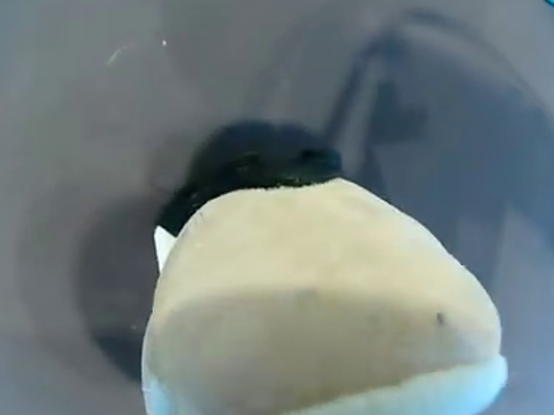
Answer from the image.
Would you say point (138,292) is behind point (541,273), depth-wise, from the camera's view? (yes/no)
No
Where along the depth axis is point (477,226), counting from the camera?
Approx. 0.150 m
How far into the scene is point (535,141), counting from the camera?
Approx. 0.154 m
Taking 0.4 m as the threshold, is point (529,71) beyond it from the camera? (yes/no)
No
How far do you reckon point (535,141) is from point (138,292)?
Approx. 0.254 m
